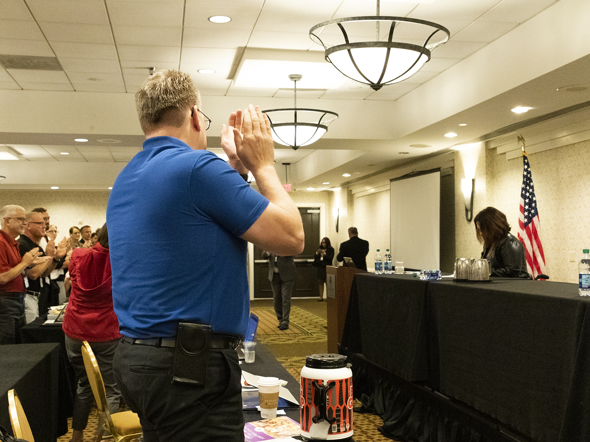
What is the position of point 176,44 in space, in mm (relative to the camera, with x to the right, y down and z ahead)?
(-1110, -1655, 5414)

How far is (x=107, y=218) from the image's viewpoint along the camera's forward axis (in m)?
1.22

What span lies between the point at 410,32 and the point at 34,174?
9.77 meters

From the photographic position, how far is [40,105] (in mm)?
6984

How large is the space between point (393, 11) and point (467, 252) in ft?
13.3

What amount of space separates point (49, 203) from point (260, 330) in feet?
25.8

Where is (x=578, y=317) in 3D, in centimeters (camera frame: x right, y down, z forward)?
(113, 38, 228)

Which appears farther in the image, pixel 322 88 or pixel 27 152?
pixel 27 152

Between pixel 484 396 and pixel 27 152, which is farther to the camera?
pixel 27 152

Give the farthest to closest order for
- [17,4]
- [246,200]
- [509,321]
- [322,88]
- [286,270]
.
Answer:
1. [286,270]
2. [322,88]
3. [17,4]
4. [509,321]
5. [246,200]

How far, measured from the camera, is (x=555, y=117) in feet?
20.0

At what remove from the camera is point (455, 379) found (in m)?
3.25

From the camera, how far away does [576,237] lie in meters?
5.98

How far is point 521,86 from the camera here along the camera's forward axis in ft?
16.2

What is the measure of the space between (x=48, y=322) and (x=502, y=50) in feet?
14.7

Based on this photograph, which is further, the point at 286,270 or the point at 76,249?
the point at 286,270

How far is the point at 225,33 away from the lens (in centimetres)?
515

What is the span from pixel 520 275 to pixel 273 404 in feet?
9.20

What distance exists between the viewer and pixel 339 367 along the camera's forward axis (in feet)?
5.32

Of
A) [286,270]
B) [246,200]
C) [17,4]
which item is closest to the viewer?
[246,200]

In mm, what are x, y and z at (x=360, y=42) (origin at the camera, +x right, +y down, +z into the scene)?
(436, -1186, 3827)

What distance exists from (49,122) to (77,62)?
1.34 meters

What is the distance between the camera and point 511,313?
2.74 metres
